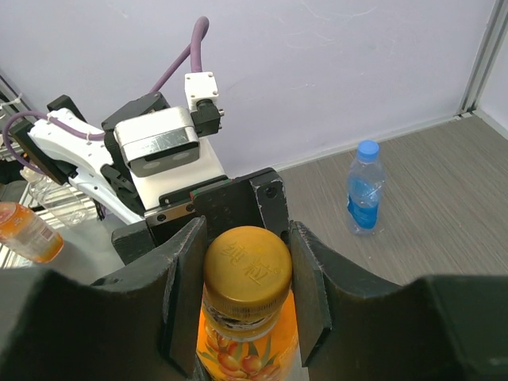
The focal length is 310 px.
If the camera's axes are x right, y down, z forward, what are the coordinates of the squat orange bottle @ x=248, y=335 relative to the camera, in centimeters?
[-0.3, 6.6, 14.1]
